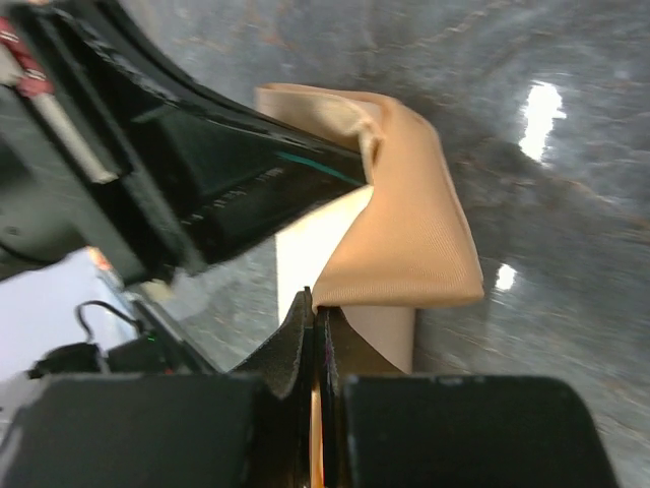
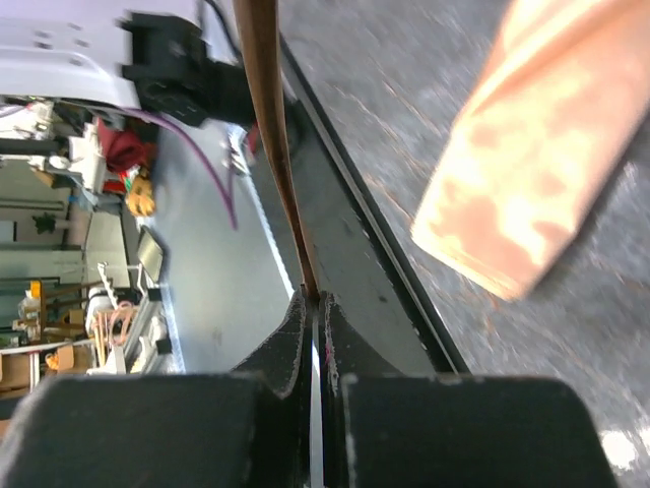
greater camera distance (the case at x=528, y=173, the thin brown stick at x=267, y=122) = The case
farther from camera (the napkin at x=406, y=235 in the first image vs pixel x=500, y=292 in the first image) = Pixel x=500, y=292 in the first image
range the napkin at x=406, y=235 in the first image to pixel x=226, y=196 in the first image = 77 mm
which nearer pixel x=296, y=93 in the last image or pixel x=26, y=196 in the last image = Pixel x=296, y=93 in the last image
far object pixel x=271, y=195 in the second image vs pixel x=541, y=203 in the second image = Pixel x=271, y=195 in the second image
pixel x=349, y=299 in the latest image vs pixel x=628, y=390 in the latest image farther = Pixel x=349, y=299 in the latest image
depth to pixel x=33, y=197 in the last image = 4869 mm
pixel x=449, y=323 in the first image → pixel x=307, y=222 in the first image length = 86 mm
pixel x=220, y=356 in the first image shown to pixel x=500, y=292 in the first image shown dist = 305 mm
